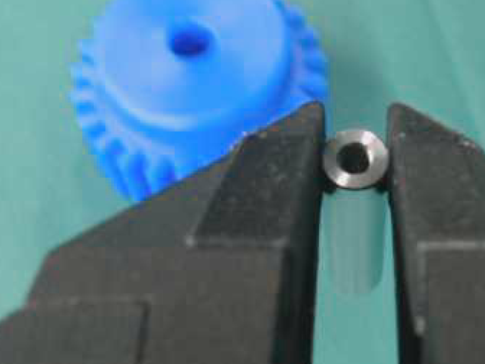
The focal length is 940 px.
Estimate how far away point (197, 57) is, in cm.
27.8
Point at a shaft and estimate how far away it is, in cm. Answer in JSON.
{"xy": [357, 161], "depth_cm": 14.5}
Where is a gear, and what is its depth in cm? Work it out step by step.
Position in the image: (194, 101)
Edge pixels: (79, 125), (292, 6)
Apparent span = √((292 - 79)² + (125 - 6)²) = 244 px
Physical span ≈ 7.6 cm
Distance from the camera = focal length × physical span / apparent span = 940 × 7.6 / 244 = 29.3 cm
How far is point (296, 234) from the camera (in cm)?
10.6
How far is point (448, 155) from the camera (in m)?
0.123
